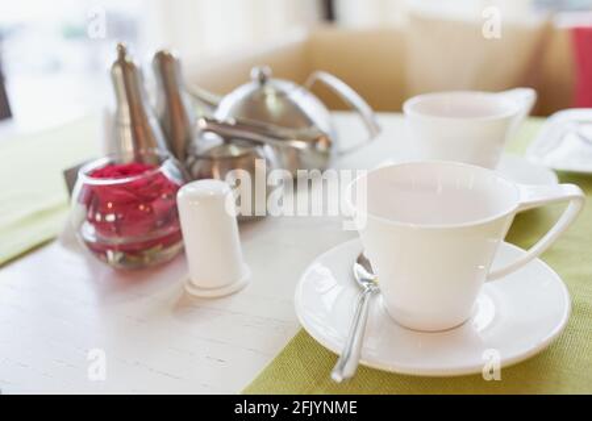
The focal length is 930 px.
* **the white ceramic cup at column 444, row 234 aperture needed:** 9.4cm
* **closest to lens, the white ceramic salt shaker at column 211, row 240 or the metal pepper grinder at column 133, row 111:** the white ceramic salt shaker
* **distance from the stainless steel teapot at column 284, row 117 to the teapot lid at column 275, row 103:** 1.7cm
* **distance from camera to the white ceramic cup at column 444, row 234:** 51.6cm
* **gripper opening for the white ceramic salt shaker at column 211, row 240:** 3.5cm
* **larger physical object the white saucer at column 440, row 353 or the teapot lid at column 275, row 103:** the white saucer
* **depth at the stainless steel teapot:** 79.3cm
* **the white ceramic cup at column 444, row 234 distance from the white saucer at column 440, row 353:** 7.0cm
